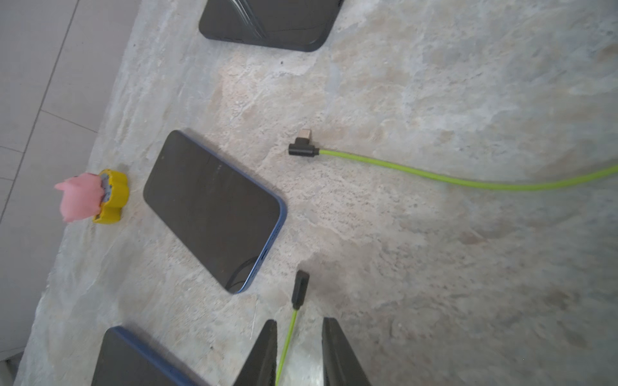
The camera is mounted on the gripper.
Question: Under 4 inches from the camera, pixel <155, 47>?
A. Yes
B. No
Answer: B

Question: Give me the range from the camera to pixel <350, 244>.
A. 2.9 inches
B. 1.7 inches
C. 5.0 inches
Answer: C

Question: Along the viewing direction, how far away is pixel <429, 36>?
A. 10.0 inches
B. 5.1 inches
C. 2.6 inches
D. 1.3 inches
Answer: B

Question: What's the z-distance of pixel <328, 195> from the camera?
A. 0.8 inches
B. 2.9 inches
C. 5.5 inches
D. 1.5 inches
Answer: C

Question: Taking 10 inches as the threshold, is pixel <335, 99> beyond it from the camera?
A. No
B. Yes
Answer: A

Question: Report the point-to-point distance between pixel <335, 99> and pixel <481, 173>.
A. 2.1 inches
B. 1.2 inches
C. 3.7 inches
Answer: C

Question: What is the depth value of pixel <481, 173>?
A. 2.0 inches
B. 8.6 inches
C. 4.2 inches
D. 17.8 inches
Answer: C

